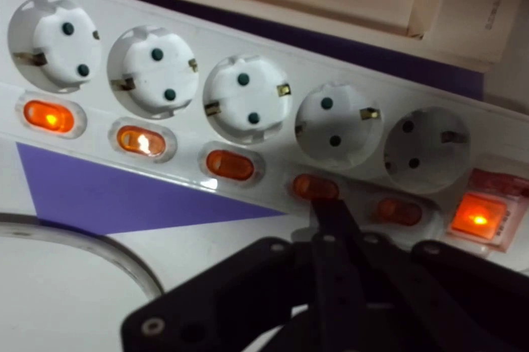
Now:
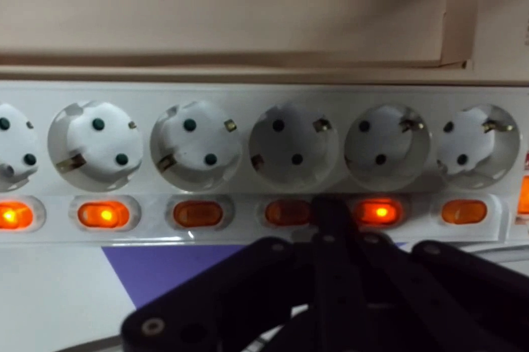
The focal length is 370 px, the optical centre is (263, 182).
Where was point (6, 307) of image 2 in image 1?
out of view
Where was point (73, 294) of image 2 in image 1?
out of view
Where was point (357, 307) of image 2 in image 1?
on the gripper
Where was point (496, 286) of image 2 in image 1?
on the gripper
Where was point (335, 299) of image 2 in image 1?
on the gripper
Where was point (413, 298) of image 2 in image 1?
on the gripper
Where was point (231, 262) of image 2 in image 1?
on the gripper
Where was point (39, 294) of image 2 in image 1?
out of view
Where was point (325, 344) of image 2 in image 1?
on the gripper
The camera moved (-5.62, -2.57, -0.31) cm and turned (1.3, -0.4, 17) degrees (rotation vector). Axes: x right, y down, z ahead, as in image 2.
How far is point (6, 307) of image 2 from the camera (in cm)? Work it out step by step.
In image 1: out of view, so can't triangulate
Depth by eye ≈ 21.1 cm
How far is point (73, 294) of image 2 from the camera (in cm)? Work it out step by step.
In image 1: out of view, so can't triangulate
Depth by eye ≈ 21.1 cm
